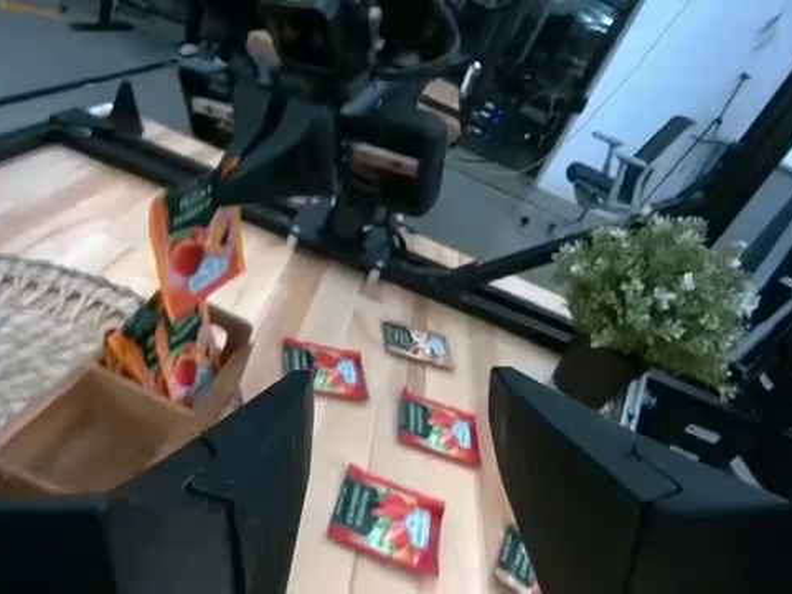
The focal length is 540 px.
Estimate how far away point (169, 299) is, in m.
0.296
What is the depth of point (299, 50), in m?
0.320
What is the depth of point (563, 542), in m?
0.077
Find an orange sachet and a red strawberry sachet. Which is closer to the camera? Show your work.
Orange sachet: at (197, 236), depth: about 29.6 cm
Red strawberry sachet: at (383, 525), depth: about 35.9 cm
Depths: 29.6 < 35.9
Answer: orange sachet
